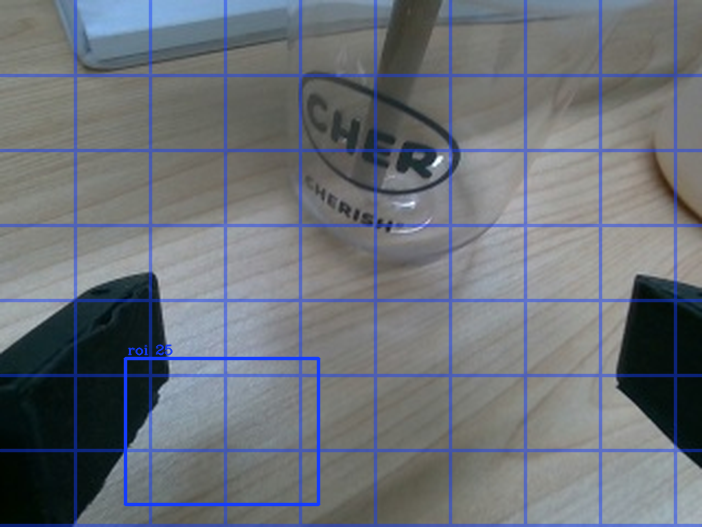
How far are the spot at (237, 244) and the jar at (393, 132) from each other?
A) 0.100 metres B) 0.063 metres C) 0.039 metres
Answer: B
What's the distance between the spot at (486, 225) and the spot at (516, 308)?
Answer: 0.028 metres
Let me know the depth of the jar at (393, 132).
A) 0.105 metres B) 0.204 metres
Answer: A
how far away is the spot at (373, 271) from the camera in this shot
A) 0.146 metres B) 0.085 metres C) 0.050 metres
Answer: A
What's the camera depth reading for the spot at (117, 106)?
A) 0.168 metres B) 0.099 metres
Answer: A
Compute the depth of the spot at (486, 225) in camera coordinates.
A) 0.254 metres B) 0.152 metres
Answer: B
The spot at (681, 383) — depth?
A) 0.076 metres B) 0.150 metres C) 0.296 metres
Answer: A
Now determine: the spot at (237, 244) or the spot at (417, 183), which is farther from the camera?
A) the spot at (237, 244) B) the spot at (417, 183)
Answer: A
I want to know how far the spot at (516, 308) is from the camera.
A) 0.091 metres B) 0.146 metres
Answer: B
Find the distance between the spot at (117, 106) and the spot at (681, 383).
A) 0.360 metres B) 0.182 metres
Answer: B
